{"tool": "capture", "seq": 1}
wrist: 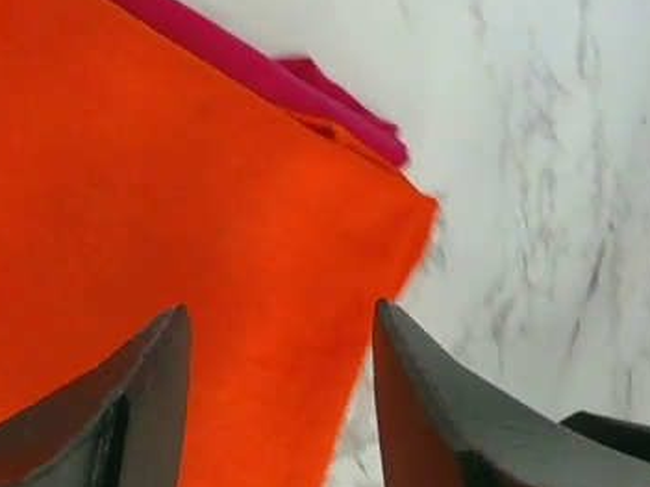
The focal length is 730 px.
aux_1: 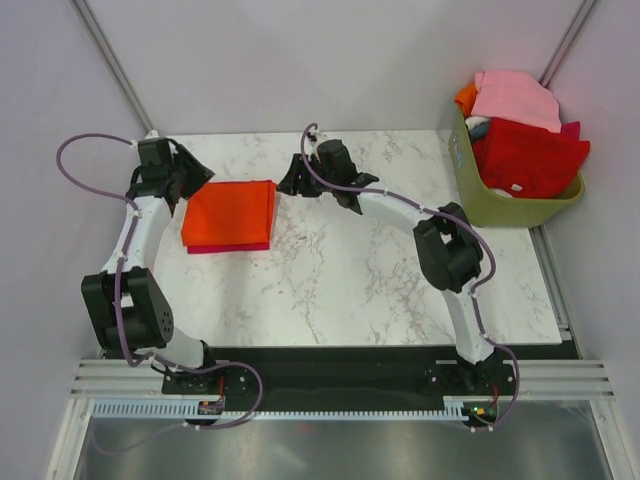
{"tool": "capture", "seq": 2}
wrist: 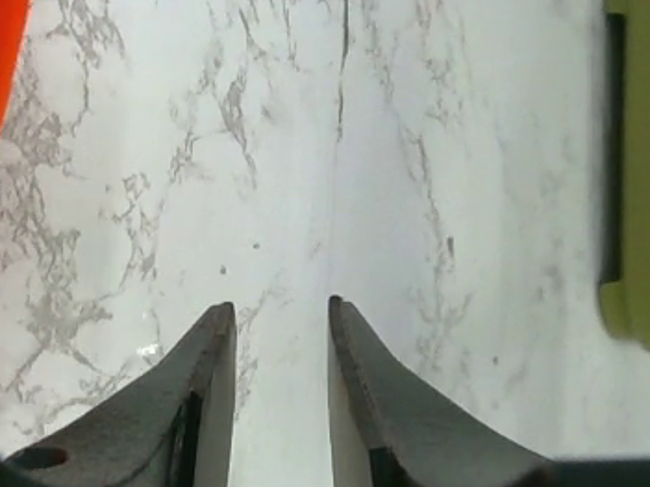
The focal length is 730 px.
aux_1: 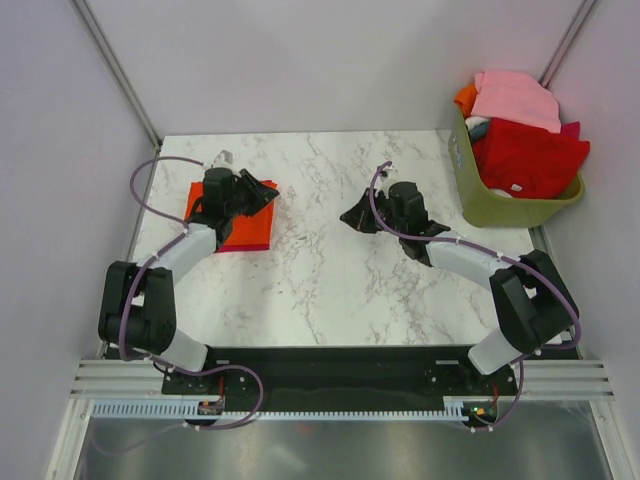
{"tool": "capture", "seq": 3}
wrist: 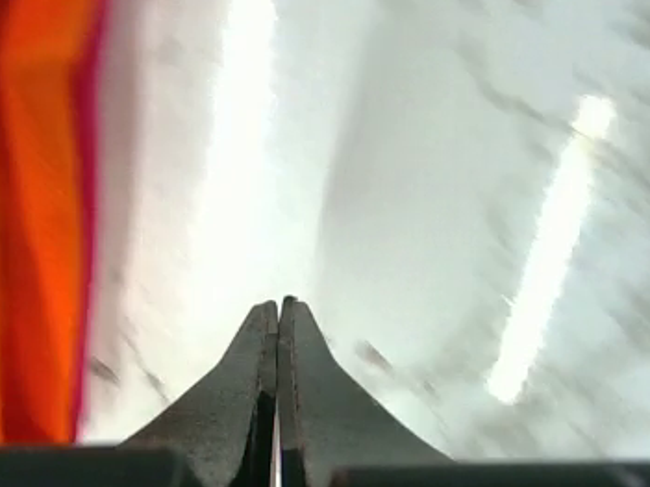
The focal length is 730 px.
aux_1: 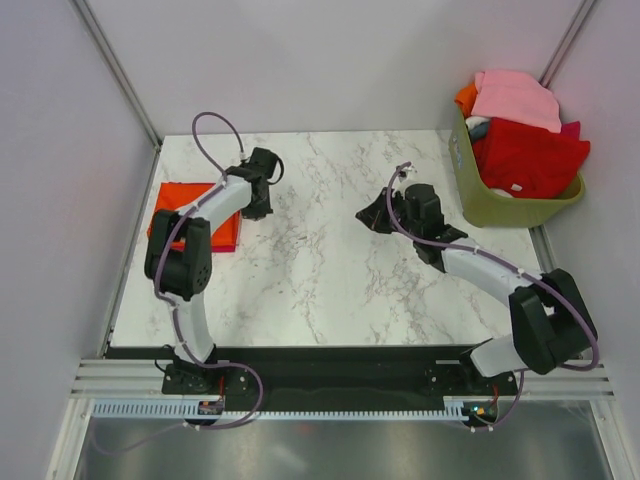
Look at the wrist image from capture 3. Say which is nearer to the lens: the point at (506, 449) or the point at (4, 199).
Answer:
the point at (4, 199)
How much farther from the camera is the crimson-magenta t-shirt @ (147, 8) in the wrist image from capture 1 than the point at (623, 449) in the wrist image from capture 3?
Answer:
7.7 centimetres
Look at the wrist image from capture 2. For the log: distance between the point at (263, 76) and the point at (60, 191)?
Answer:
approximately 11.9 centimetres
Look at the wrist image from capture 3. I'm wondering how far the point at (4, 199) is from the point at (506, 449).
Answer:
approximately 15.1 centimetres
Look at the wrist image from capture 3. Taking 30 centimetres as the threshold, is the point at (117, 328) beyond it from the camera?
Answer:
no
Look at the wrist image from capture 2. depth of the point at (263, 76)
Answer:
approximately 33.9 centimetres
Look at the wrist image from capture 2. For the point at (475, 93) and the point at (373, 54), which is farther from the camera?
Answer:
the point at (475, 93)
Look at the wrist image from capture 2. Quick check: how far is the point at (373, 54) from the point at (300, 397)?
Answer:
approximately 18.9 centimetres
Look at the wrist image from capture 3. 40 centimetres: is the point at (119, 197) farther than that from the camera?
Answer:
no
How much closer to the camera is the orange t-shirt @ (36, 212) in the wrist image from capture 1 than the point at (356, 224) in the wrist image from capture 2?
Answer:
13.8 centimetres
